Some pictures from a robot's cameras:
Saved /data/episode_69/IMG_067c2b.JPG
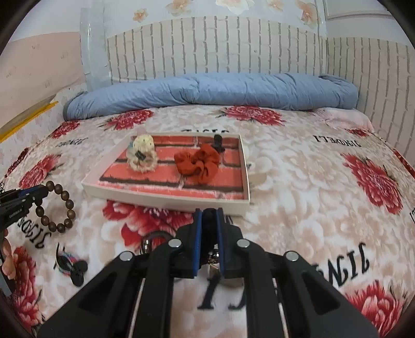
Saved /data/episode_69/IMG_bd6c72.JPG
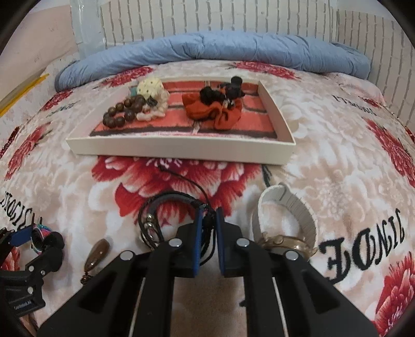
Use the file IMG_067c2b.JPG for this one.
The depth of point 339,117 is 59 centimetres.
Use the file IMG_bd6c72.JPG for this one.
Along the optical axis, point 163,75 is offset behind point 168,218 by 32 centimetres.
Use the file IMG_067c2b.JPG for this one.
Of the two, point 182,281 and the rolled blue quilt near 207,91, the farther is the rolled blue quilt near 207,91.
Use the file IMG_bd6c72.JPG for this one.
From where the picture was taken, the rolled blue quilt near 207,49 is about 57 centimetres away.
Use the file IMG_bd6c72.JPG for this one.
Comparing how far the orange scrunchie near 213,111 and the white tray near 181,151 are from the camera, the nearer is the white tray.
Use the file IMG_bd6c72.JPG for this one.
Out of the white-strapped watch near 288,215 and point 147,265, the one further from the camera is the white-strapped watch near 288,215.
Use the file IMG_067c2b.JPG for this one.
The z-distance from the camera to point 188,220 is 25 centimetres.
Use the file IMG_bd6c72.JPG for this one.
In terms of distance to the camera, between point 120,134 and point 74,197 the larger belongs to point 120,134.
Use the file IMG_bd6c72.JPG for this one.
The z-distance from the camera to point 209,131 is 23 centimetres.
